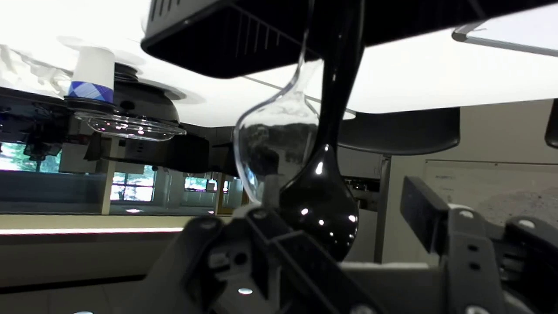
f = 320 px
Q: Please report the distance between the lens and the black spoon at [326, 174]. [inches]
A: 6.1 in
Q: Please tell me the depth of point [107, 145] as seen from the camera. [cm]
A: 339.9 cm
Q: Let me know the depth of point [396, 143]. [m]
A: 1.000 m
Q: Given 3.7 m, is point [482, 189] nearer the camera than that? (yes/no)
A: Yes
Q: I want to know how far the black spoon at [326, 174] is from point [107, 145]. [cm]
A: 374.6 cm
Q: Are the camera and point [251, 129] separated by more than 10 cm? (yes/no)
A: Yes
